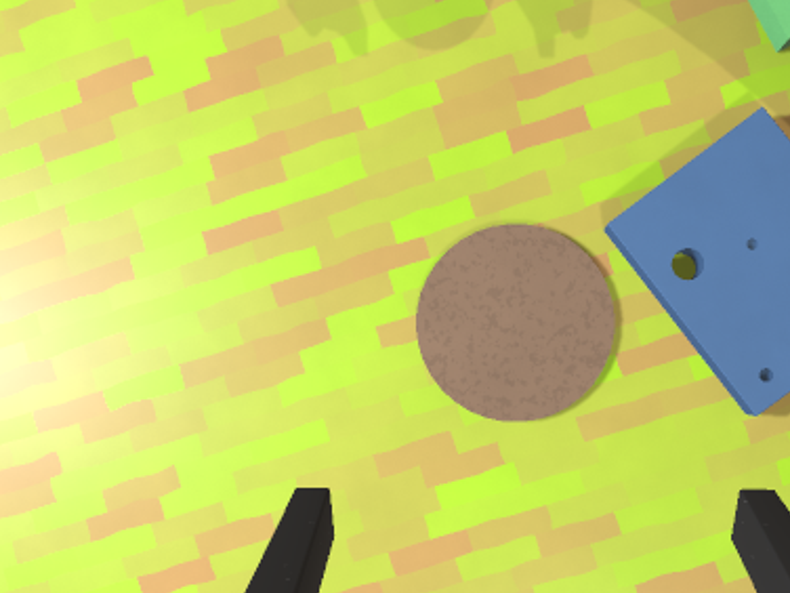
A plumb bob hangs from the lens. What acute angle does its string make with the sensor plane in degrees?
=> 79 degrees.
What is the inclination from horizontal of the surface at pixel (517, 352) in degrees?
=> 0 degrees.
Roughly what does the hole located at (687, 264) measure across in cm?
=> 1.5 cm.
